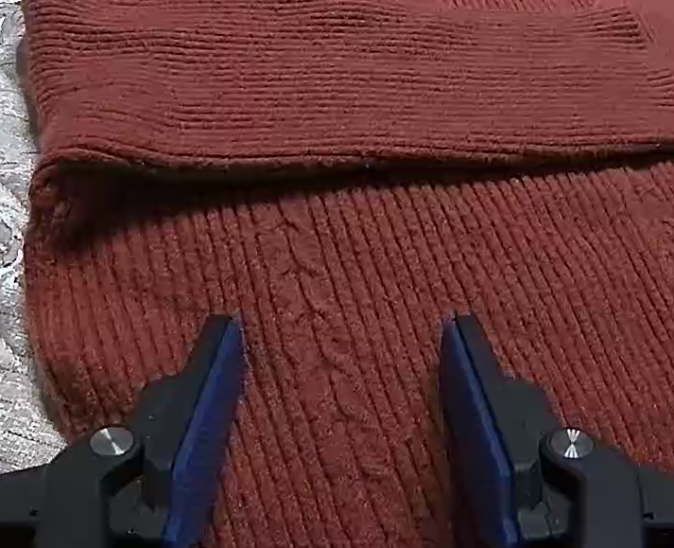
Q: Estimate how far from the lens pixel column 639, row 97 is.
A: 18.6 cm.
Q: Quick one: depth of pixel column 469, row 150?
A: 15.7 cm.
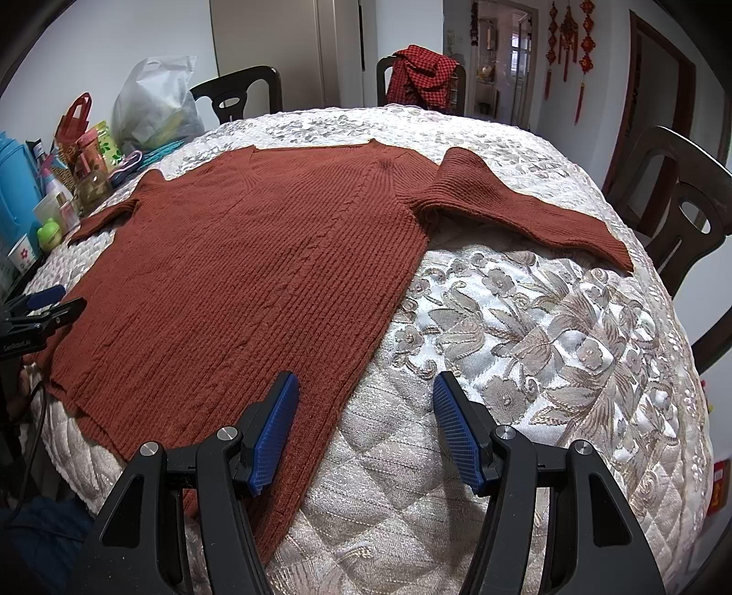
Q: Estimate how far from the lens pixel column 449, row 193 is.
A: 18.8 cm.
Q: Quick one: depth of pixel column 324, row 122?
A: 47.5 cm.
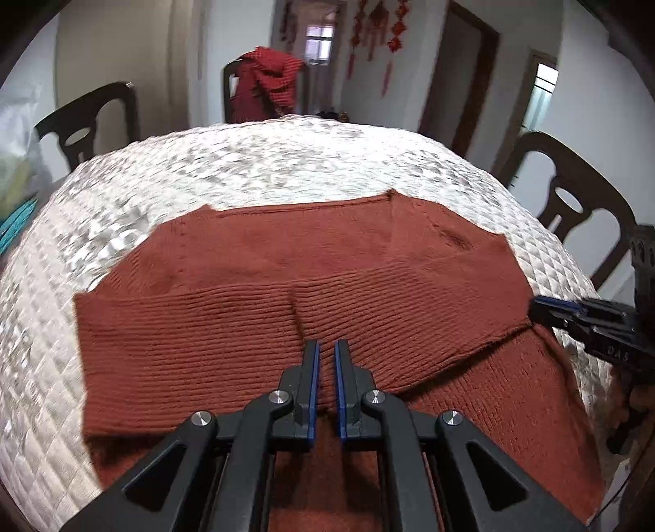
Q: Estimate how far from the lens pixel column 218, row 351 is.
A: 11.8 cm.
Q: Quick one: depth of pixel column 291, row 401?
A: 7.6 cm.
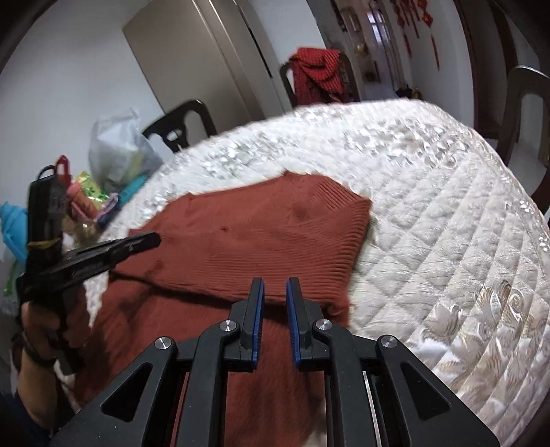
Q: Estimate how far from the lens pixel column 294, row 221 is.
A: 21.0 cm.
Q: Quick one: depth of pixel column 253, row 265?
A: 18.2 cm.
